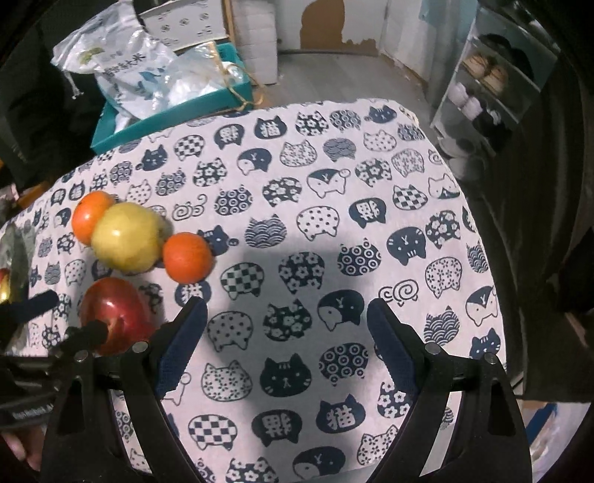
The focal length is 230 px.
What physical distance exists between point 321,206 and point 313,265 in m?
0.062

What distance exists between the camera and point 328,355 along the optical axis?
171mm

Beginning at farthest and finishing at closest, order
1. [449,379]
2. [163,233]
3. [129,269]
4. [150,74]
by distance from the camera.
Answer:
1. [150,74]
2. [163,233]
3. [129,269]
4. [449,379]

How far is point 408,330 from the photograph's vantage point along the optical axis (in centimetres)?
8.1

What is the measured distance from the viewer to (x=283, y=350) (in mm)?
174

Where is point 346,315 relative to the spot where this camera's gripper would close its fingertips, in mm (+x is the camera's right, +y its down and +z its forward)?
(50, 28, 55)

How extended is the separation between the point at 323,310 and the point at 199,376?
123 millimetres

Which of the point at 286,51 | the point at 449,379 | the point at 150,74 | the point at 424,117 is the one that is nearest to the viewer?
the point at 449,379

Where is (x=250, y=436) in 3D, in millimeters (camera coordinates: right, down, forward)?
(-29, 156, 131)

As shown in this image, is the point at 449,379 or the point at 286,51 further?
the point at 286,51

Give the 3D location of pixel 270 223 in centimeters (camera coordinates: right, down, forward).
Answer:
(-1.6, -1.7, 22.6)

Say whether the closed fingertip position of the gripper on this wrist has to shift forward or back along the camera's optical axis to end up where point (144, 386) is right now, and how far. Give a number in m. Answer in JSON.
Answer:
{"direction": "back", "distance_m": 0.078}

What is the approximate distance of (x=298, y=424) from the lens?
139mm

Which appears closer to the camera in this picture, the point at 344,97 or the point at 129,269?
the point at 129,269

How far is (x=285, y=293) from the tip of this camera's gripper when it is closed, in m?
0.068

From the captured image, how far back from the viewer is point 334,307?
0.188 m

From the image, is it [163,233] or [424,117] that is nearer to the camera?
[163,233]

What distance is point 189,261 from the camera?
177mm

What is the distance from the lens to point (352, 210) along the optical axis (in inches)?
8.80

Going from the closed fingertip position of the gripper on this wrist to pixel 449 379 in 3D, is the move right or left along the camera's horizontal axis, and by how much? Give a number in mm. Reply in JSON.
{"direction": "right", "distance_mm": 54}

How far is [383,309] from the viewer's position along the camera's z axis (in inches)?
3.77

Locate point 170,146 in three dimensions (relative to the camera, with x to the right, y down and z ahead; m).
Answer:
(-0.150, -0.121, 0.250)

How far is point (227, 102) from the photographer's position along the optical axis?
1.184ft

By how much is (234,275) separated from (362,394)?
0.155 m

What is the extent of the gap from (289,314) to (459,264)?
16.9 cm

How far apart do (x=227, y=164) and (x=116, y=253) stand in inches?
6.16

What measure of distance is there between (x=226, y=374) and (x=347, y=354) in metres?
0.102
